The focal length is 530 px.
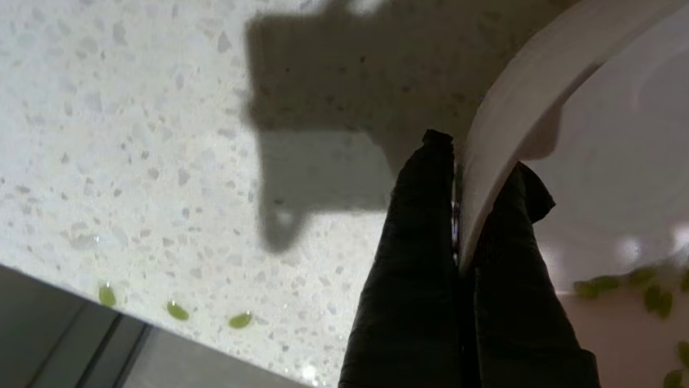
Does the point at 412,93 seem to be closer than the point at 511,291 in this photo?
No

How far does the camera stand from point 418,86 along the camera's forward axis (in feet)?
0.449

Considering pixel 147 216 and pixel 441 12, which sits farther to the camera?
pixel 147 216

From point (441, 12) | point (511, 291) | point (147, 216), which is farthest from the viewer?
point (147, 216)

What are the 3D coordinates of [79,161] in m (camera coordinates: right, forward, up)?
(-0.074, 0.159, 0.009)

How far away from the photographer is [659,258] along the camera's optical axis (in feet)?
0.520

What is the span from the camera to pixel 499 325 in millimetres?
80

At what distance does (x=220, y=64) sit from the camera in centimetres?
14.0

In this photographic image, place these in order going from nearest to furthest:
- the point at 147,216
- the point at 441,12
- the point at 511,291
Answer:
the point at 511,291
the point at 441,12
the point at 147,216

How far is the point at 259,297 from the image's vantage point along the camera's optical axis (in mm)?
181

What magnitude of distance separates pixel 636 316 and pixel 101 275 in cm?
17.2

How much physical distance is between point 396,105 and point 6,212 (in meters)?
0.122

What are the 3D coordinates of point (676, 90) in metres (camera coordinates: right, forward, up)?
(0.089, 0.134, 0.028)

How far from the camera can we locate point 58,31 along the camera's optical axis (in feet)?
0.457

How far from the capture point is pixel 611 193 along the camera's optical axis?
0.497 feet

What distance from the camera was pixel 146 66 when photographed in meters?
0.142

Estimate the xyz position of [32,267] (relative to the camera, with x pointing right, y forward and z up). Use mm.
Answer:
(-99, 181, -24)

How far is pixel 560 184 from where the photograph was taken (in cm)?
15.2

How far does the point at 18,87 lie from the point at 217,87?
0.171 ft

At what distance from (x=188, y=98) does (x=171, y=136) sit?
13 millimetres

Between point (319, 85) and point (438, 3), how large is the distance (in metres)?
0.036

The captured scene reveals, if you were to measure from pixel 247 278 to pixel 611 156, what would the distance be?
0.118 metres

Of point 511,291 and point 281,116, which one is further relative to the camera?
point 281,116
